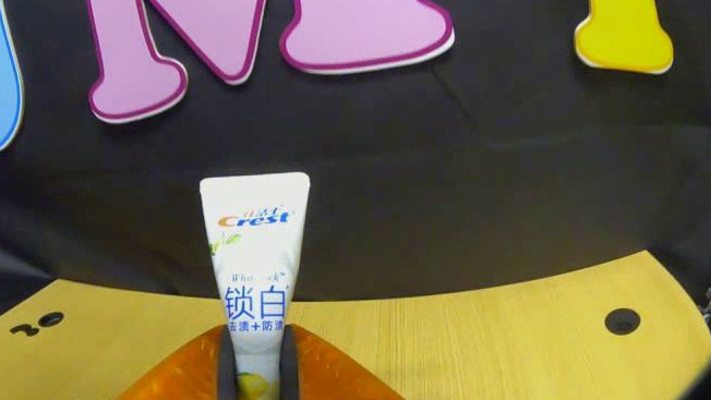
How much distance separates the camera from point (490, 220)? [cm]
~38.3 centimeters

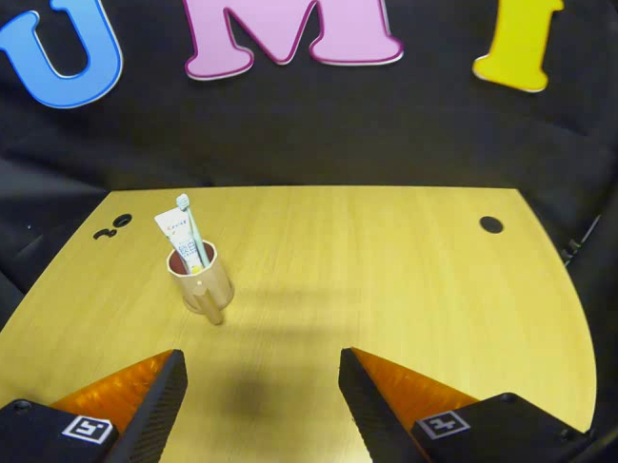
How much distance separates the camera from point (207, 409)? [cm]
~32.8 centimeters

